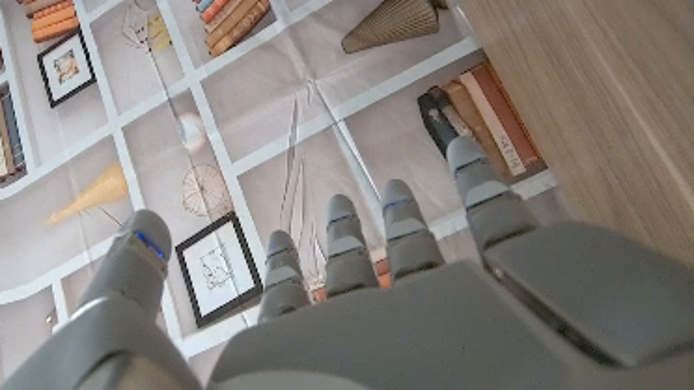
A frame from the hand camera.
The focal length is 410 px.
[request] the spot at (541, 2) further than 30 cm from cam
[reply] Yes.
[request] How far is the bookshelf backdrop at (133, 83) to the spot at (118, 13), in centimeters?
[reply] ~12.4 cm.
[request] Is the bookshelf backdrop at (133, 83) less than 40 cm away from where the picture was taken?
[reply] No.
[request] What's the z-distance of the spot at (349, 41) from the camera, in centimeters?
[reply] ~55.2 cm.
